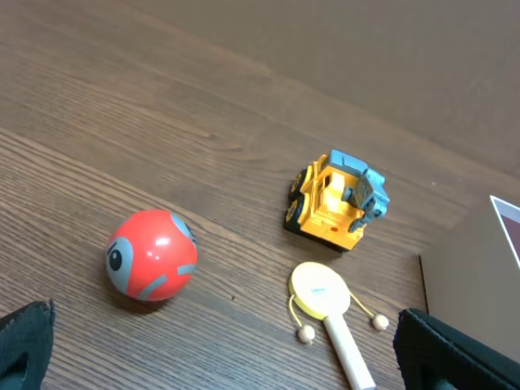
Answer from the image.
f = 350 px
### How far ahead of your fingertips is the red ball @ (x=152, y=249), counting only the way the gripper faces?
Approximately 0.101 m.

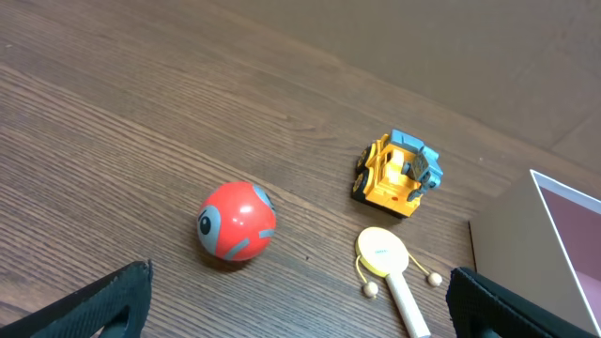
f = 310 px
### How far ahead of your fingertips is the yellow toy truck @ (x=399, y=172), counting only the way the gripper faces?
Approximately 0.193 m.

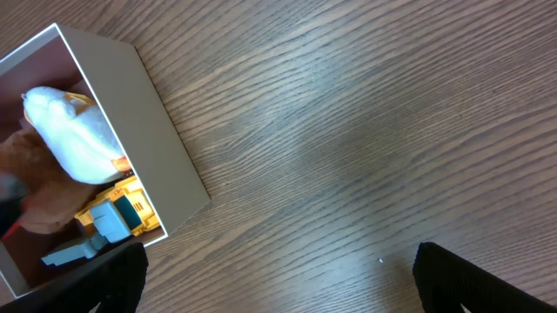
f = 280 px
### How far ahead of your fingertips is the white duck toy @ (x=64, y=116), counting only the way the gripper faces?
Approximately 0.177 m.

